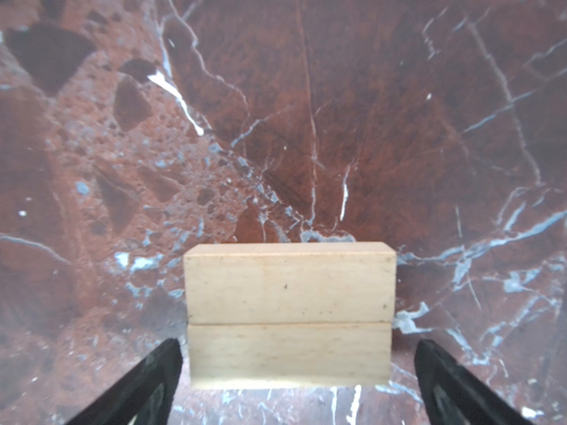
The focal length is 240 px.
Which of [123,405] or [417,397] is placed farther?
[417,397]

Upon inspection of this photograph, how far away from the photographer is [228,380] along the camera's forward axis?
0.09 meters

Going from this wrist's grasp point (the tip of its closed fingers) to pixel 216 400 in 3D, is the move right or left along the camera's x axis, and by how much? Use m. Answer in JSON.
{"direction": "left", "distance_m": 0.034}

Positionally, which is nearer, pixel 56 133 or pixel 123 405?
pixel 123 405

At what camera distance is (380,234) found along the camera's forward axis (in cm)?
9.6

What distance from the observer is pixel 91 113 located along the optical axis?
0.10 metres

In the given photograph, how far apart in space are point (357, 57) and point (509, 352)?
0.436 ft

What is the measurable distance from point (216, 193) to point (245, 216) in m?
0.01

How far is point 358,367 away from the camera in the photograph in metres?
0.09

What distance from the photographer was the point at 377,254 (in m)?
0.08

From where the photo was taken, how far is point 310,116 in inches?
3.61

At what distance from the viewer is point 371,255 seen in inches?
3.26

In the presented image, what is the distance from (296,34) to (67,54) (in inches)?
3.35

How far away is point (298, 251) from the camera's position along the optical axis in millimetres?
86

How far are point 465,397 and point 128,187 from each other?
13.1cm

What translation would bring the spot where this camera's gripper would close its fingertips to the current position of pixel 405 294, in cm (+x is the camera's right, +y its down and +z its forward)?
(4.8, -1.9, 0.5)

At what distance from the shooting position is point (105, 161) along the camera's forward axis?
0.321 feet

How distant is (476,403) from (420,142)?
7.9 cm

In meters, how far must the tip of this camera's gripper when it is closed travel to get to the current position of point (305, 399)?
0.03

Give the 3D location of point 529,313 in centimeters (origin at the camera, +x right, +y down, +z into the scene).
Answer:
(10.6, 4.1, 9.7)

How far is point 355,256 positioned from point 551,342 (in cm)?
10.0

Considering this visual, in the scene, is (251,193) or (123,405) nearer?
(123,405)

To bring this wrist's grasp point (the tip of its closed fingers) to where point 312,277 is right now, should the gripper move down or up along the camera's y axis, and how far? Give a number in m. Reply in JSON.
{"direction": "up", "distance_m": 0.029}

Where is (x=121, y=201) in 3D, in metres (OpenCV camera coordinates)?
(-0.064, -0.004, 0.100)

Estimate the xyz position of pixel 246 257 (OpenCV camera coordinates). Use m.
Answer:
(-0.013, 0.015, 0.085)
